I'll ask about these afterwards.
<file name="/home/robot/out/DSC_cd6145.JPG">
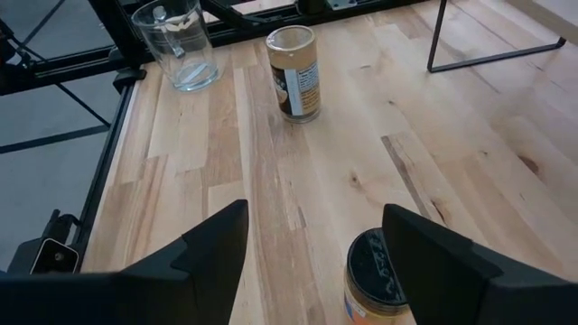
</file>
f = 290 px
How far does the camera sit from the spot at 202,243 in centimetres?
about 7.1 cm
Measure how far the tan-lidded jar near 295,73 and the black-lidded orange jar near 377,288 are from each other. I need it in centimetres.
about 26.0 cm
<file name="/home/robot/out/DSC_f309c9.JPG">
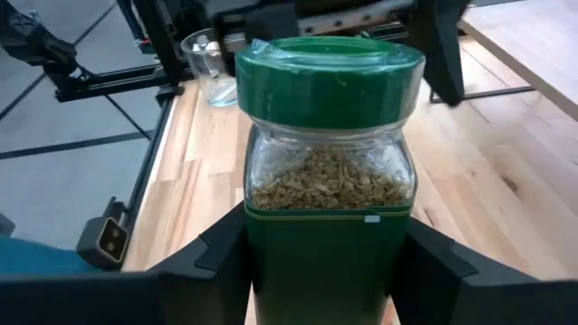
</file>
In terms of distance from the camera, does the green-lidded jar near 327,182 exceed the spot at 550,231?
no
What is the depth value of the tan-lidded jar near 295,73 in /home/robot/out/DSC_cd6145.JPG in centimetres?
about 34.5 cm
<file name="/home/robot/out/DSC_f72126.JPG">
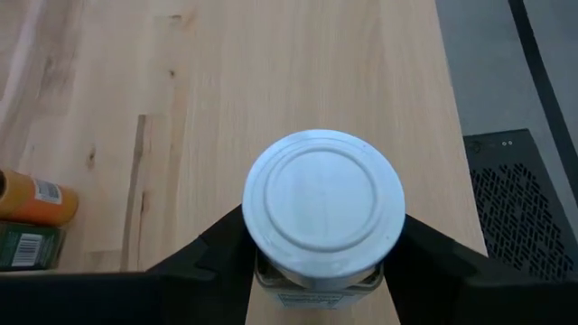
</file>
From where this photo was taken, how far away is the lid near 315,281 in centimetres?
about 7.5 cm
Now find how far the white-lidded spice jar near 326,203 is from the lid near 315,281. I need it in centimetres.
about 2.0 cm
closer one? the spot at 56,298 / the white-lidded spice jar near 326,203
the spot at 56,298
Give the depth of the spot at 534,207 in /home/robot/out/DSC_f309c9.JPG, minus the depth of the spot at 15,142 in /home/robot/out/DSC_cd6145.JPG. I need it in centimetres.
-145.6 cm
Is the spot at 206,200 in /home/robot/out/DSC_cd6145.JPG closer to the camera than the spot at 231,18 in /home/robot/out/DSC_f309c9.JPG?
no
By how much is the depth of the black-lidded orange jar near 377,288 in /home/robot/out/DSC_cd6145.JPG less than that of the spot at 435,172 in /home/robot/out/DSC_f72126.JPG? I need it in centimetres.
4.0 cm
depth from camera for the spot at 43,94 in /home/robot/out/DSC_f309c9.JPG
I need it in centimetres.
about 246.9 cm
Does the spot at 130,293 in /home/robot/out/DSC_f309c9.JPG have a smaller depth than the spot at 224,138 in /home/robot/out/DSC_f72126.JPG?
yes
